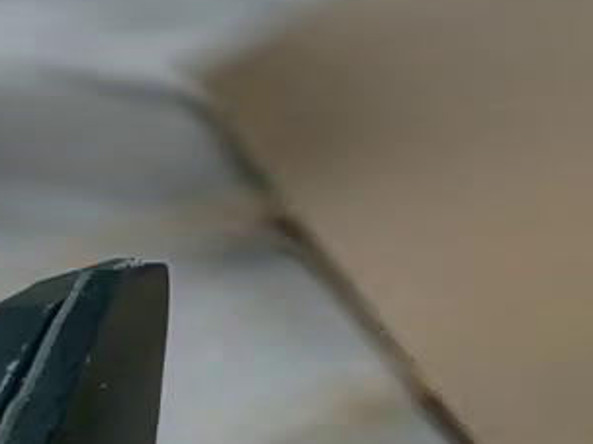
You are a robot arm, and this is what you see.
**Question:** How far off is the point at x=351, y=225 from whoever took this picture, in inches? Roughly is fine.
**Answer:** 8

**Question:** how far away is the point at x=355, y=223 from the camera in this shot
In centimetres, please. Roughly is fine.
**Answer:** 21

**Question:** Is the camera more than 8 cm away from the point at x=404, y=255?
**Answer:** Yes

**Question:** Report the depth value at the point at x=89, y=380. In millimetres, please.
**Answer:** 70

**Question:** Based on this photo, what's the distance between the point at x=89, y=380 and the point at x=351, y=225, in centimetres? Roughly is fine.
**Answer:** 14

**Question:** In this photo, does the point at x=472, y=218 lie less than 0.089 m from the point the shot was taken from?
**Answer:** No

